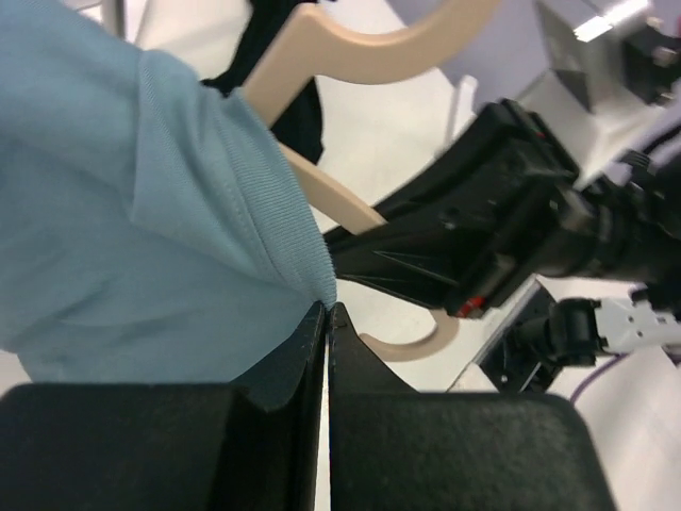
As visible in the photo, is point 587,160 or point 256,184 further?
point 587,160

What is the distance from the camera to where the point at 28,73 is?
0.127 metres

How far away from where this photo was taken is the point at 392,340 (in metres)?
0.570

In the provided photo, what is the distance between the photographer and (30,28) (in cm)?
12.8

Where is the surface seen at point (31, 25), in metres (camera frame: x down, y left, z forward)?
(-0.073, 0.098, 0.128)

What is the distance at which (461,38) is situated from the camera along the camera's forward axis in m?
0.136

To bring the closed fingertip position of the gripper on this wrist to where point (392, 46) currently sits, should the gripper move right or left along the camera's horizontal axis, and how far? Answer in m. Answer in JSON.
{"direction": "right", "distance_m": 0.023}

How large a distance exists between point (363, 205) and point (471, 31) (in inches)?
3.66

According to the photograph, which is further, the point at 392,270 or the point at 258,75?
the point at 392,270

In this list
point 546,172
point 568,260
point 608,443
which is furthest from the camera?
point 608,443

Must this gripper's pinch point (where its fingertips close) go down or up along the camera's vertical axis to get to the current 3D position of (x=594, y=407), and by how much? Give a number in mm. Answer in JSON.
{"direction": "down", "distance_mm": 219}

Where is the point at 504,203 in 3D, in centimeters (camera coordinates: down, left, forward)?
(-2.5, -7.1, 18.6)

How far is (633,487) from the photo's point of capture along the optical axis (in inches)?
25.86

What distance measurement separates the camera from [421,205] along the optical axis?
8.31 inches

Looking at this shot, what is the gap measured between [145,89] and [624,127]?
0.179m

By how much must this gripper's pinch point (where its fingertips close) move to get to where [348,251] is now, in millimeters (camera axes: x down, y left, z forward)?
(-28, -9, 68)

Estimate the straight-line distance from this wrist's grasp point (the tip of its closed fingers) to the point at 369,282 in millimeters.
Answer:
87

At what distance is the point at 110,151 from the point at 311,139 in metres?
0.434

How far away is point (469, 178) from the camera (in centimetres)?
19.6

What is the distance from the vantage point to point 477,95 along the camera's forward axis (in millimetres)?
802

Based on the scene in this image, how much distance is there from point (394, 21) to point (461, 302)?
70.3 cm

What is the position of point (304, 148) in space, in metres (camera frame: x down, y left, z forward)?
(-0.144, 0.056, 0.543)

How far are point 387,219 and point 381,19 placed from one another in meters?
0.672

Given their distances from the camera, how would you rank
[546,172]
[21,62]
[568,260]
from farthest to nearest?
[568,260] → [546,172] → [21,62]

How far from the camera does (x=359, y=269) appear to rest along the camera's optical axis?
22.7cm

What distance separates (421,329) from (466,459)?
578 millimetres

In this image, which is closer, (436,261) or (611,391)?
(436,261)
